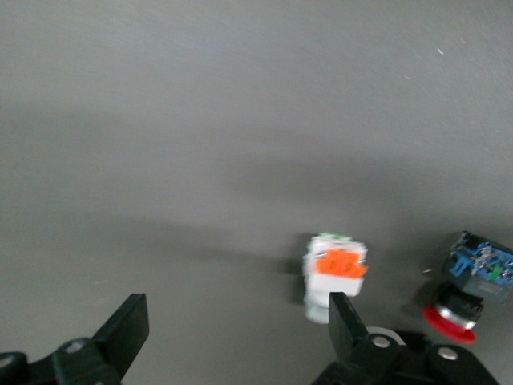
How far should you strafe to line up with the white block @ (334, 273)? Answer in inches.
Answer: I'd say 2.5 in right.
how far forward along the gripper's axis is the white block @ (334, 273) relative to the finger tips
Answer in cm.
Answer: 5.7 cm forward.
